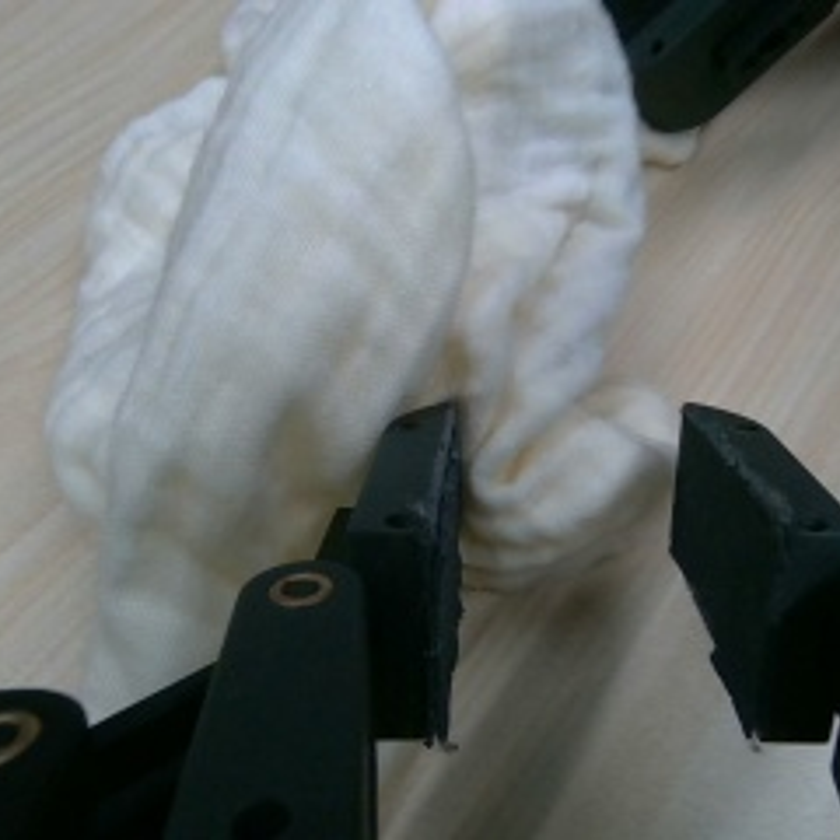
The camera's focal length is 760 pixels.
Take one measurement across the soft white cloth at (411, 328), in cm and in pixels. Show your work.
Actual size ≈ 8.0 cm
Opposite edges: (65, 369), (618, 305)
Size in the image = sqrt((618 - 65)^2 + (369 - 305)^2) = 557 px
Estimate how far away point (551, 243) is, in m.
0.099
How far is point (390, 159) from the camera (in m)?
0.093
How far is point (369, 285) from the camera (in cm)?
9.6
